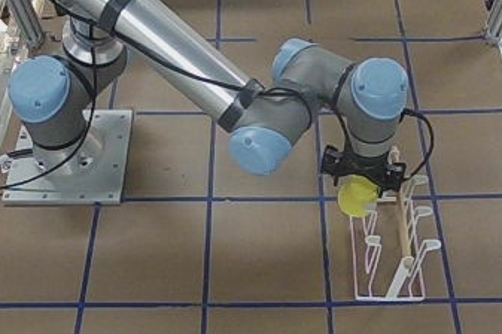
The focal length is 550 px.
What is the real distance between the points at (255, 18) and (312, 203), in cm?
58.8
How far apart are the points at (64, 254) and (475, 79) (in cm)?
103.9
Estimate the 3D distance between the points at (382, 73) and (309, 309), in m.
0.491
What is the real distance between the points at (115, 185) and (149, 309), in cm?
29.6
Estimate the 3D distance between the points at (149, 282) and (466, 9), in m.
1.099
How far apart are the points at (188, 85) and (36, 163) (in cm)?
62.1
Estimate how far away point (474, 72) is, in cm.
135.5
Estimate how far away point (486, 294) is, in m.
1.065
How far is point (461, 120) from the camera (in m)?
1.285
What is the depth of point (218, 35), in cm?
143.0
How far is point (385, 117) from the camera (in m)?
0.754
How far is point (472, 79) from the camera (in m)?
1.347
